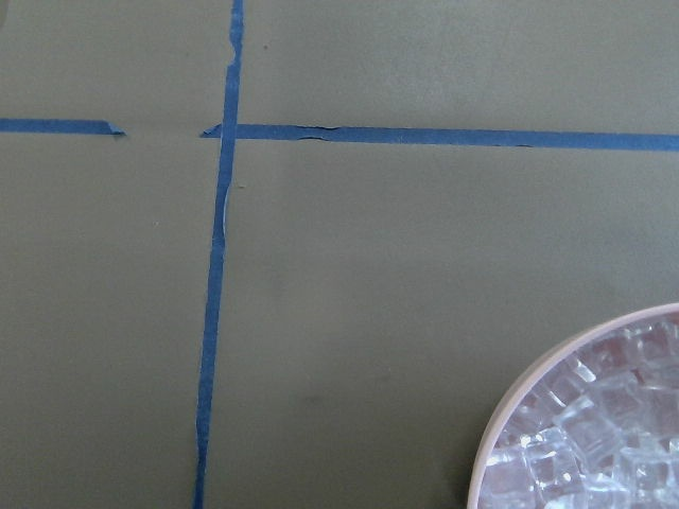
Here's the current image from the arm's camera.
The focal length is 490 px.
Q1. Quick one: depth of the surface at (186,424)?
A1. 12.7 inches

Q2. Looking at this photo, what's the depth of the surface at (330,53)?
A2. 12.9 inches

Q3. how far between the surface at (402,281) and the surface at (186,424)
A3. 6.7 inches

Q4. I want to know how far the surface at (586,155) is from the camera.
A4. 12.0 inches

Q5. What's the z-distance of the surface at (337,28) from the camera?
A5. 12.9 inches

Q6. How much distance separates the camera from the surface at (402,281)?
A6. 12.3 inches

Q7. Depth to the surface at (3,52), please.
A7. 14.0 inches

